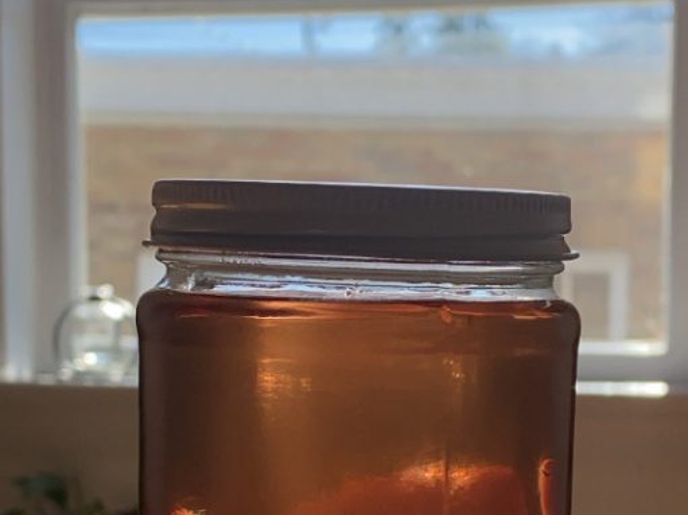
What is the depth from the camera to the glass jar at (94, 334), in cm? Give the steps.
Edge pixels: (94, 287), (94, 384)
Physical span across the view ≈ 15.9 cm
Span in the image = 384 - 287 = 97 px
Focal length ≈ 1310 px
Distance = focal length × physical span / span in the image = 1310 × 15.9 / 97 = 214.7 cm
